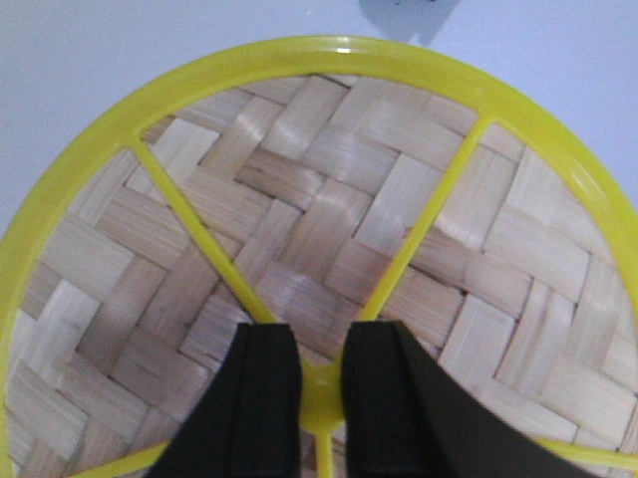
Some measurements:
camera to point (44, 55) distance pls
(a) 234 millimeters
(b) 416 millimeters
=> b
i need the depth for point (270, 347)
(a) 197 millimeters
(b) 103 millimeters
(c) 54 millimeters
(d) 376 millimeters
=> b
Along the camera's viewing axis, how much farther is point (611, 171) than point (594, 358)?
(a) 198 millimeters
(b) 65 millimeters
(c) 113 millimeters
(d) 37 millimeters
=> a
By how much does the camera's distance to point (431, 31) exceed its distance to point (457, 327)?
(a) 246 millimeters
(b) 506 millimeters
(c) 1040 millimeters
(d) 120 millimeters
=> a
What's the depth of point (352, 448) in this frame?
(a) 158 millimeters
(b) 85 millimeters
(c) 46 millimeters
(d) 293 millimeters
=> b
Distance, point (270, 347) to point (44, 55)?
(a) 287 millimeters
(b) 197 millimeters
(c) 608 millimeters
(d) 418 millimeters
=> d
